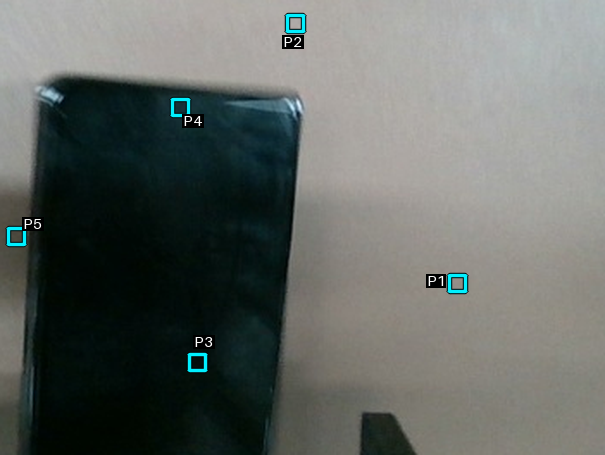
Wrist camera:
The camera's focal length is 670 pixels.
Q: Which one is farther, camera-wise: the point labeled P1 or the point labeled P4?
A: The point labeled P1.
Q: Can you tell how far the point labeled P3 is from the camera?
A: 15.1 cm.
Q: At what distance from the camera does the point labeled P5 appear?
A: 16.9 cm.
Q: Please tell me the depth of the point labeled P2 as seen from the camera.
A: 18.6 cm.
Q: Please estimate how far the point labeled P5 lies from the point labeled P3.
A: 6.1 cm.
